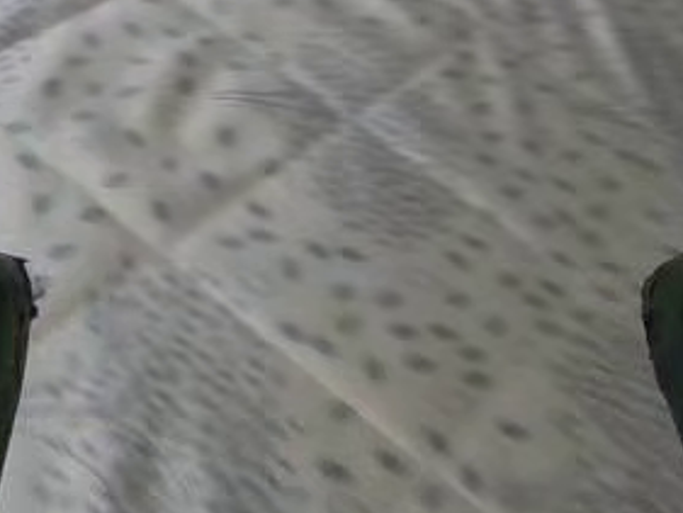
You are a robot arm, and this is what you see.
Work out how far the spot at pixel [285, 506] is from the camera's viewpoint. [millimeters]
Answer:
Its depth is about 252 millimeters.
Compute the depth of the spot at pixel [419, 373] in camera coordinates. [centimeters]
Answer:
29.1 centimeters from the camera.
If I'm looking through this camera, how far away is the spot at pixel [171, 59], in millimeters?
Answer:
349 millimeters.
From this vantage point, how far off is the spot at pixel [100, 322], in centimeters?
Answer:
27.1 centimeters, roughly.
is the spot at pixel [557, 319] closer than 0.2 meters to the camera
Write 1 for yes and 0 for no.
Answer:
0
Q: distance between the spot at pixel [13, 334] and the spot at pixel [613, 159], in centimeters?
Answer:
About 31.9 centimeters.
